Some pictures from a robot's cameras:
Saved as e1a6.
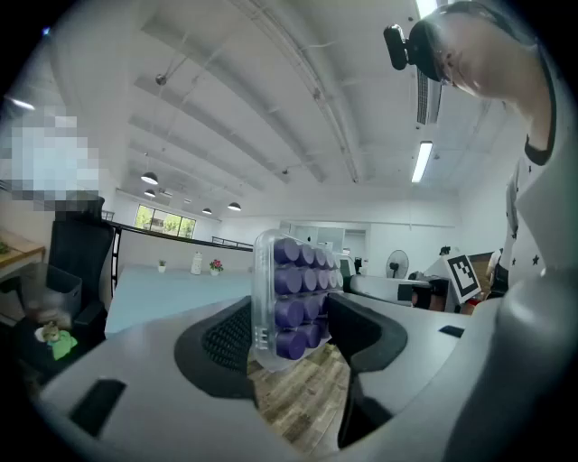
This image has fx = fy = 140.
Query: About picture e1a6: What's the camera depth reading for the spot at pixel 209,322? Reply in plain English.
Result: Approximately 0.2 feet.
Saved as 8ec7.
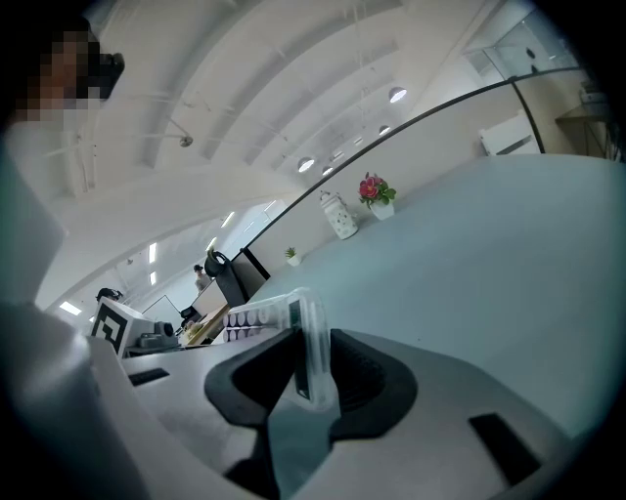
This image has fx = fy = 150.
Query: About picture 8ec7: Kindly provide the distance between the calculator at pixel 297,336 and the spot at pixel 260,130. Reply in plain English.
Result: That's roughly 14.7 feet.
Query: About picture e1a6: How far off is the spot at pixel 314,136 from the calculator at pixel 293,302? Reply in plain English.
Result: My estimate is 11.5 feet.
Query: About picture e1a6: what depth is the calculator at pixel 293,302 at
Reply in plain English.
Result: 0.3 feet from the camera.
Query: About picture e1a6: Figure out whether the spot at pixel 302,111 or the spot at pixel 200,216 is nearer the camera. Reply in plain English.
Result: It looks like the spot at pixel 302,111 is nearer.
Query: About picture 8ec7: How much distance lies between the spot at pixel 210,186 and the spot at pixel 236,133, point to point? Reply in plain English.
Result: I get 4.5 feet.
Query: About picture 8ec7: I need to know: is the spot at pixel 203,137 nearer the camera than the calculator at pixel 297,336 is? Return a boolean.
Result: False
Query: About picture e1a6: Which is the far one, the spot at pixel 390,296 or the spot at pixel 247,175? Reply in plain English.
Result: The spot at pixel 247,175.
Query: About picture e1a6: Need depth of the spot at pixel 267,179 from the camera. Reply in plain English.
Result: Depth: 16.8 feet.
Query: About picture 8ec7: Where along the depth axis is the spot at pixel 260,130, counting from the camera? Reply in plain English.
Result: I'd estimate 9.7 feet.
